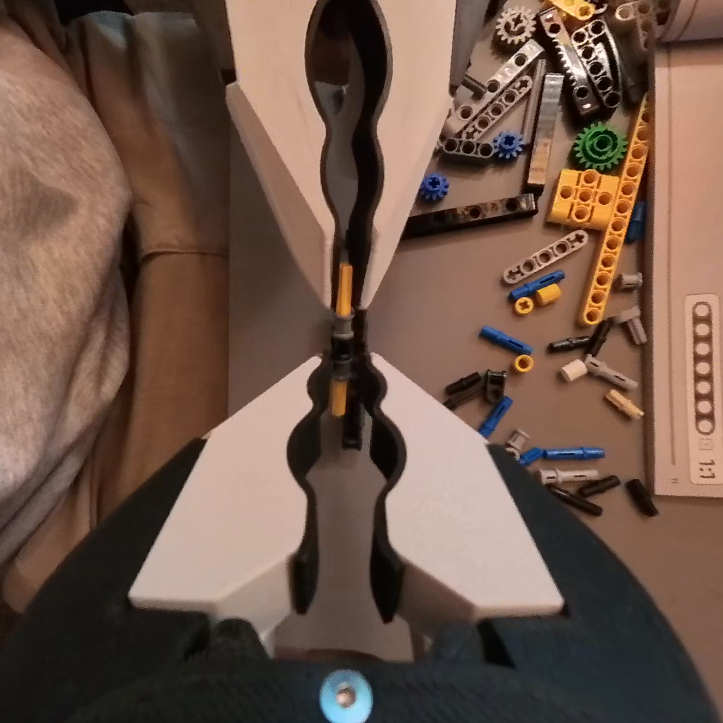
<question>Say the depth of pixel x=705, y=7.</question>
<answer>Approximately 0.184m.</answer>
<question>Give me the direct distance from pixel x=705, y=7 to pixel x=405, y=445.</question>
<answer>Approximately 0.215m.</answer>
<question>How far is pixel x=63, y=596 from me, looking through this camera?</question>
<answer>Approximately 0.060m.</answer>
